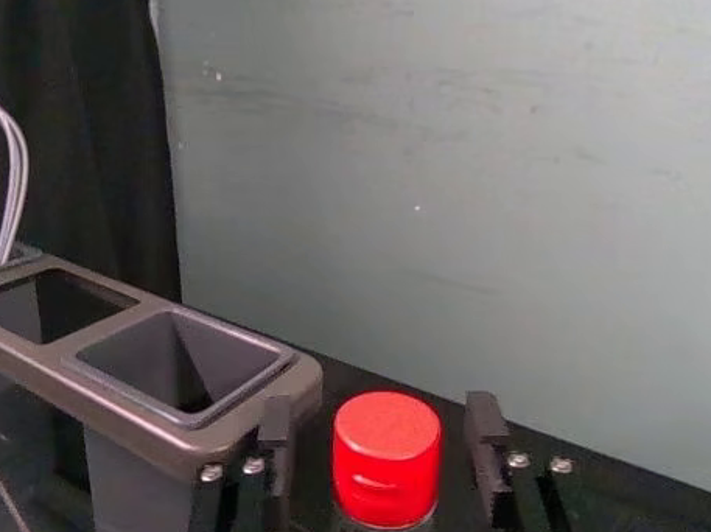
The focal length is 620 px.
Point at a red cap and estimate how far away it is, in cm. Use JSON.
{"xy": [386, 433], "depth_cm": 15.9}
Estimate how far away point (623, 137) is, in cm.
61.9
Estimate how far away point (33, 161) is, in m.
0.873
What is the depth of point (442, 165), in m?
0.730
